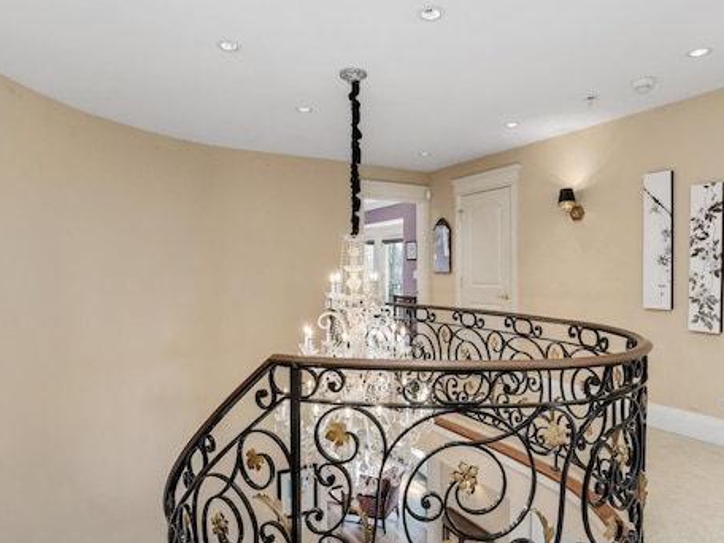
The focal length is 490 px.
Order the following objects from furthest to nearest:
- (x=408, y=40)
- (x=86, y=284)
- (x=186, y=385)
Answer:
(x=186, y=385) → (x=86, y=284) → (x=408, y=40)

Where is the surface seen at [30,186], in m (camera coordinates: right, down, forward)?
(-2.38, -0.61, 3.64)

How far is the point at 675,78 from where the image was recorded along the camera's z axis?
10.7ft

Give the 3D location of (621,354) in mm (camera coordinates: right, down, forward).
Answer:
(1045, 336, 1893)

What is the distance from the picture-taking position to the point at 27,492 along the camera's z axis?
3.49 metres

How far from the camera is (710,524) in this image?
238 cm

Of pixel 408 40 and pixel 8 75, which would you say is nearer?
pixel 408 40

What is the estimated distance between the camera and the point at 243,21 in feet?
8.66

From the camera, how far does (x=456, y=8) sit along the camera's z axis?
2.46 meters

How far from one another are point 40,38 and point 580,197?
4.21 meters

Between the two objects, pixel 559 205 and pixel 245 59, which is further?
pixel 559 205

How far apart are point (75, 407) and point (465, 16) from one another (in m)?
3.97

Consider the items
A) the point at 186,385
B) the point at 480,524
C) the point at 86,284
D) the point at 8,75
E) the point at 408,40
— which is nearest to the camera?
the point at 408,40

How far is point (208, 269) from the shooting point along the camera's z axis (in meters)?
5.13

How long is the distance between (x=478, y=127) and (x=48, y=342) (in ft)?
12.9

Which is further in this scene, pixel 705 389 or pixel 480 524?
pixel 480 524

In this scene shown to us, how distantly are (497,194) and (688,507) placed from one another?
3546 mm

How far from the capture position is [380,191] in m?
6.16

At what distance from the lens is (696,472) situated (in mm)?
2977

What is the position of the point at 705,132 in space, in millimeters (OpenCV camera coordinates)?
(2531, -1020, 3484)

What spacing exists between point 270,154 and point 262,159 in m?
0.11

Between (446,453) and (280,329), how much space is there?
2284 mm

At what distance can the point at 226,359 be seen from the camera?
521 cm
